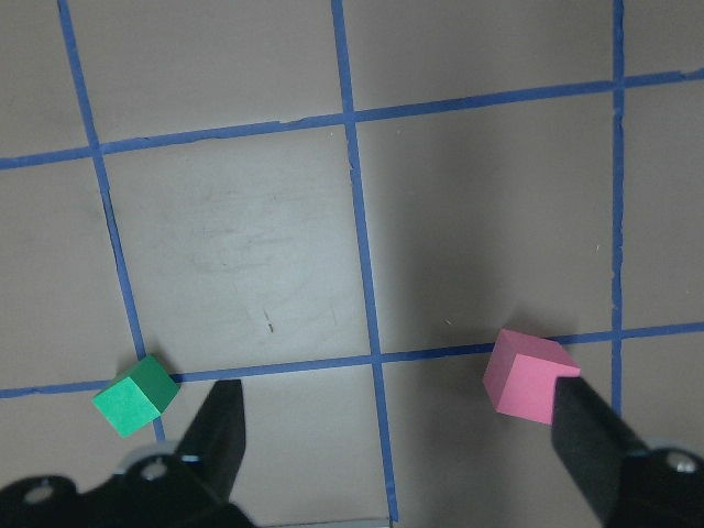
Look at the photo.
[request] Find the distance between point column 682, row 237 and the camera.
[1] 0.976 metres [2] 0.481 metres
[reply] 2
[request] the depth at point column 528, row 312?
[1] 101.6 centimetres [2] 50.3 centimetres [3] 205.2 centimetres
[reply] 2
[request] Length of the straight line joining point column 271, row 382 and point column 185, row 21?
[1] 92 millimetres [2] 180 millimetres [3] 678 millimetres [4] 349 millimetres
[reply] 4
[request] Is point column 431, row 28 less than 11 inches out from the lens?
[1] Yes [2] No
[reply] 2
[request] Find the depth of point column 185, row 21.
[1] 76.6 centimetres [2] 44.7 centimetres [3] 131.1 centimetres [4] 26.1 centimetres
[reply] 2
